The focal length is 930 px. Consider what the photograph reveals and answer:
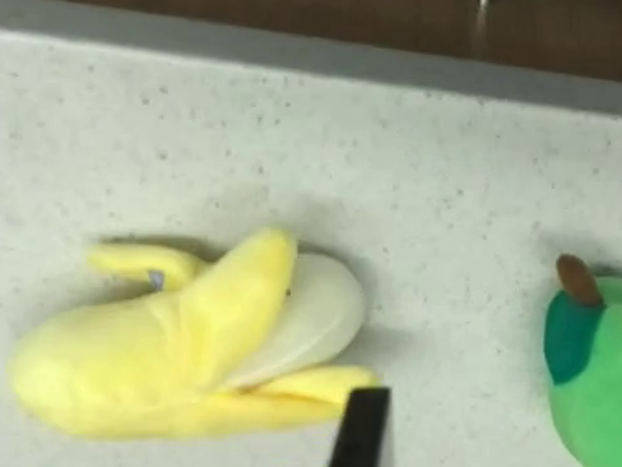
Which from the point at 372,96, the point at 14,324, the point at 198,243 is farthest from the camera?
the point at 14,324

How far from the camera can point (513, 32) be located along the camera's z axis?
378mm

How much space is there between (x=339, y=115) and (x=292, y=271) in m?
0.053

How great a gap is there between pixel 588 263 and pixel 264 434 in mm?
162

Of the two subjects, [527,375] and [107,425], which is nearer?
[107,425]

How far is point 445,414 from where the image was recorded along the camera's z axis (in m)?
0.390

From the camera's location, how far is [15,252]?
36.2cm

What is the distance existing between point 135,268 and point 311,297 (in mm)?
64

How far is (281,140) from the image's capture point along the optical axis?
12.59 inches

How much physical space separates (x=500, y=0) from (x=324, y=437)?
0.204 meters

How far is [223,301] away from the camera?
305 mm

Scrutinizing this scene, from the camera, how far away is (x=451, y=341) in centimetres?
36.5

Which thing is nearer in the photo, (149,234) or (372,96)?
(372,96)

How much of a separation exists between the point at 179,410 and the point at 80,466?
0.131 meters

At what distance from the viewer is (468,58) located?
355mm

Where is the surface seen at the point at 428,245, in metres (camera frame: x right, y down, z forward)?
(0.043, 0.004, 0.338)

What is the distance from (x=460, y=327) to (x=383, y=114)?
9.7 cm

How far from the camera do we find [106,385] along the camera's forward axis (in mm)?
321

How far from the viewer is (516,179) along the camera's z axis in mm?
317

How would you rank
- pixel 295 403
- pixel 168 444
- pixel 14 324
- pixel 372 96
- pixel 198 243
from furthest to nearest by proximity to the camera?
pixel 168 444, pixel 14 324, pixel 198 243, pixel 295 403, pixel 372 96

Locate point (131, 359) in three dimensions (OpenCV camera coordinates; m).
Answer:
(-0.058, 0.042, 0.318)

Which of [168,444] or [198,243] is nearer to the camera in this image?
[198,243]

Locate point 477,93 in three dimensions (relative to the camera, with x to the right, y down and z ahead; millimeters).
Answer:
(54, -46, 304)
